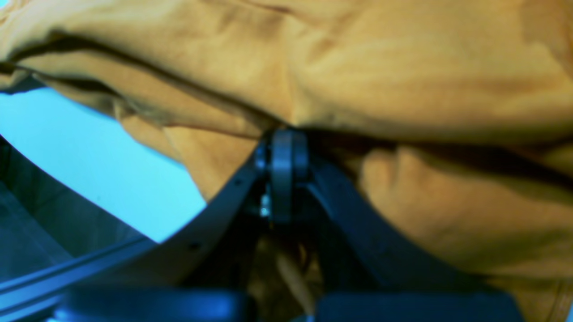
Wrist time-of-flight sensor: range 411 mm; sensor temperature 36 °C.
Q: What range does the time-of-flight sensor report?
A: The time-of-flight sensor reports a range of 411 mm.
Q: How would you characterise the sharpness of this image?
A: Soft and somewhat blurry
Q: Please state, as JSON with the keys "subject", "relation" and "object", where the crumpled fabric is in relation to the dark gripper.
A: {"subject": "crumpled fabric", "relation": "next to", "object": "dark gripper"}
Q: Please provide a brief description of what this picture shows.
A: The picture shows a close view of crumpled orange-brown fabric at a dark gripper, with a pale blue surface partly visible on the left.
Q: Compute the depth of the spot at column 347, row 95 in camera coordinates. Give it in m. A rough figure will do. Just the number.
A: 0.09
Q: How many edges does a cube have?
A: Twelve edges
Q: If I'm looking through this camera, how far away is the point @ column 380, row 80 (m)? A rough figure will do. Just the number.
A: 0.08
